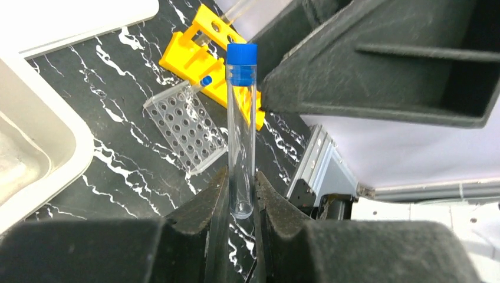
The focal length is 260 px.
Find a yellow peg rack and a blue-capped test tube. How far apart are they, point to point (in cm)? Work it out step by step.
Yellow peg rack: at (188, 60), depth ≈ 44.8 cm
Blue-capped test tube: at (242, 51), depth ≈ 10.1 cm
Offset across the image ≈ 14.9 cm
Depth offset = 44.8 - 10.1 = 34.7 cm
Straight-line distance = sqrt(offset across the image^2 + depth offset^2) = sqrt(14.9^2 + 34.7^2) = 37.8 cm
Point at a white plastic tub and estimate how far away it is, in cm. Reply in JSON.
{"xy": [46, 135], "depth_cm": 23.0}
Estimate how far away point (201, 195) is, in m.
0.10
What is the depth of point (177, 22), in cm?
46.6
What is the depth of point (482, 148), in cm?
56.4
